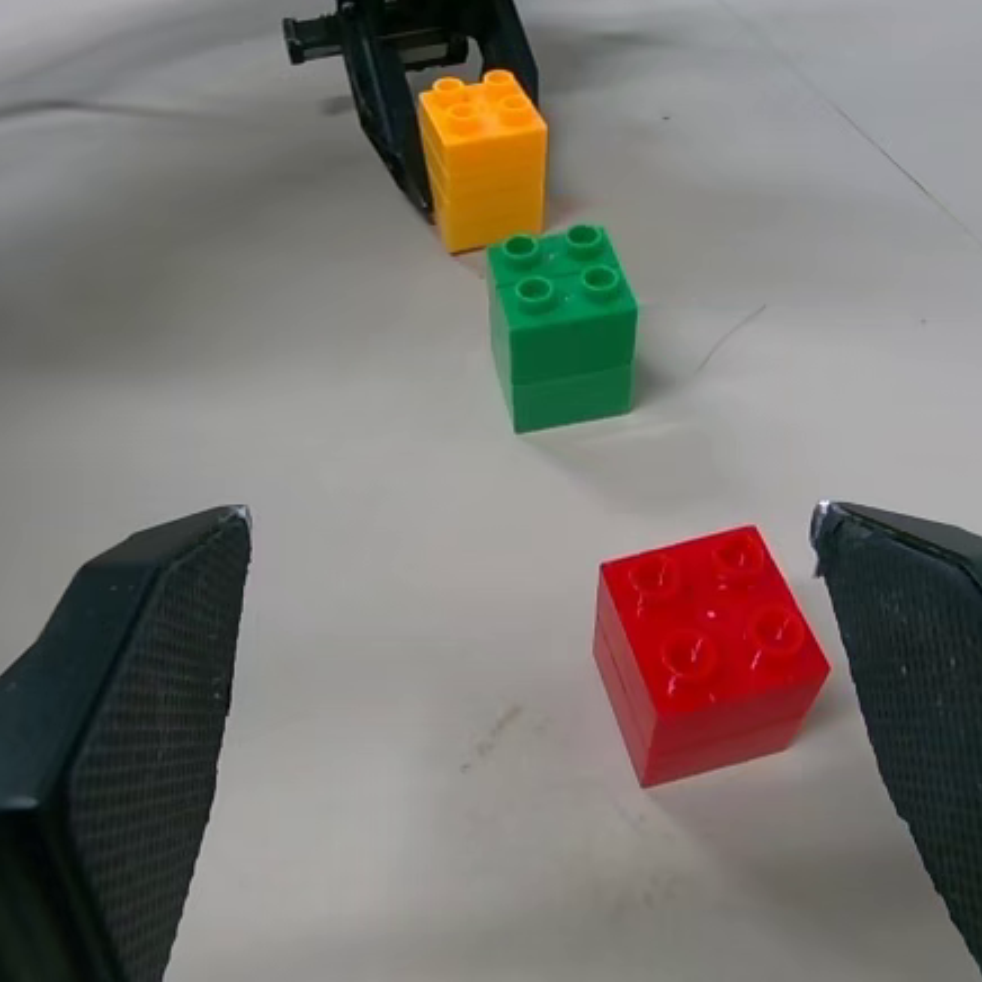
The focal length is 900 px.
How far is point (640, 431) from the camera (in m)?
0.221
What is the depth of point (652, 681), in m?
0.143
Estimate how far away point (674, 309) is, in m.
0.247
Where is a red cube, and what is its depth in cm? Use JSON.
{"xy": [712, 661], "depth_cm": 14.1}
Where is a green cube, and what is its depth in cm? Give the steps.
Pixel: (561, 300)
Opposite edges: (549, 238), (573, 376)
Size in the image = √((573 − 549)² + (376 − 238)²) = 140 px
Physical size ≈ 3.4 cm
Depth = focal length × physical size / size in the image = 900 × 3.4 / 140 = 21.9 cm
